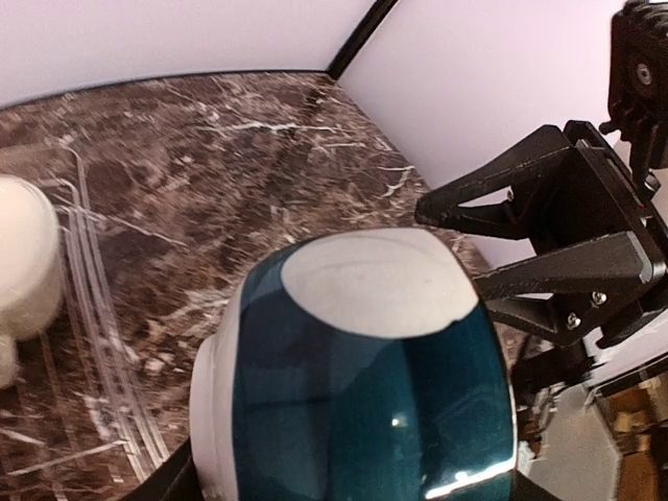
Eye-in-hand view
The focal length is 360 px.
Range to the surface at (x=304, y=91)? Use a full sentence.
The range from the camera to the surface at (x=304, y=91) is 65.1 centimetres.
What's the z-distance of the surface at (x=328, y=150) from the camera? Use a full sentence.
The surface at (x=328, y=150) appears at a camera distance of 57.9 centimetres.
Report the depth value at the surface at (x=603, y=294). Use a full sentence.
The surface at (x=603, y=294) is at a depth of 10.7 centimetres.
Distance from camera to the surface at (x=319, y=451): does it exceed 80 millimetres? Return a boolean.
false
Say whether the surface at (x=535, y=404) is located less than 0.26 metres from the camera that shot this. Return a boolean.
false
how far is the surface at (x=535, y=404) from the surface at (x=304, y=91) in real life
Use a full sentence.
Taking depth into account, the surface at (x=304, y=91) and the surface at (x=535, y=404) are 72.0 centimetres apart.
